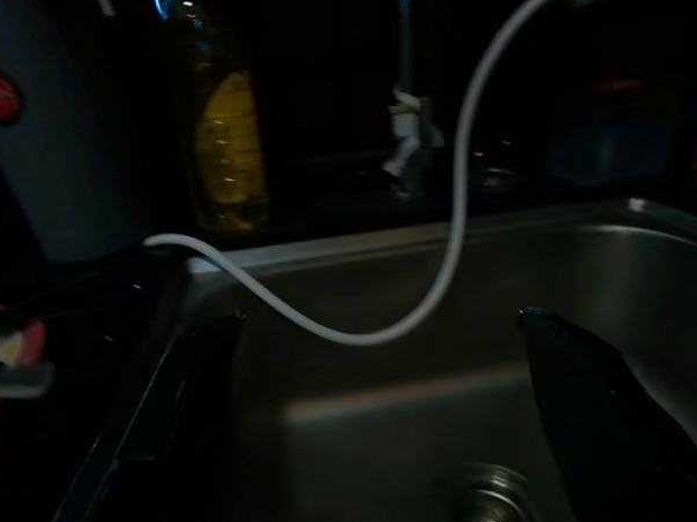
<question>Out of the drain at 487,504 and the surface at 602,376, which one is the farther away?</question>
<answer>The farther one is the drain at 487,504.</answer>
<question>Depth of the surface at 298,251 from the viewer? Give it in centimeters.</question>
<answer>The surface at 298,251 sits about 49.4 centimeters away.</answer>
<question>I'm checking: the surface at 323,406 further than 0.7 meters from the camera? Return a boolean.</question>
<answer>False</answer>
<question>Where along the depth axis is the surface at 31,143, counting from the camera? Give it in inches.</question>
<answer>Looks like 15.6 inches.</answer>
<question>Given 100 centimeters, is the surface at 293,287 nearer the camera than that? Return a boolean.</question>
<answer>True</answer>
